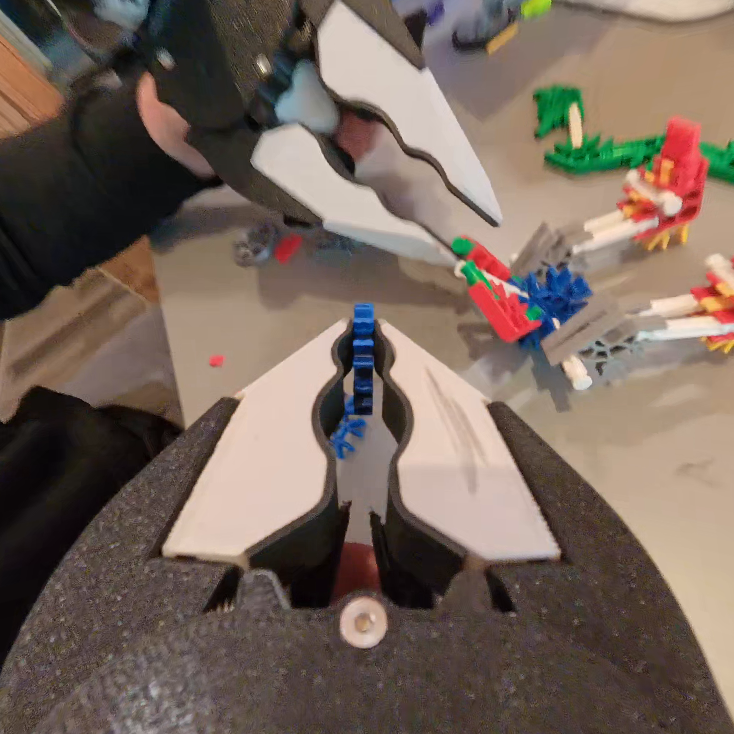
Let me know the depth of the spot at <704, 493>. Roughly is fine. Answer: 14 centimetres
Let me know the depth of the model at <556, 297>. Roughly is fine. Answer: 15 centimetres
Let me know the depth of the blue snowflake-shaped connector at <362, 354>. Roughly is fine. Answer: 13 centimetres
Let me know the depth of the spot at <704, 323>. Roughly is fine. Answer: 13 centimetres
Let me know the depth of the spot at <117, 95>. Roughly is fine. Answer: 25 centimetres
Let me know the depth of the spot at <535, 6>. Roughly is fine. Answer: 29 centimetres
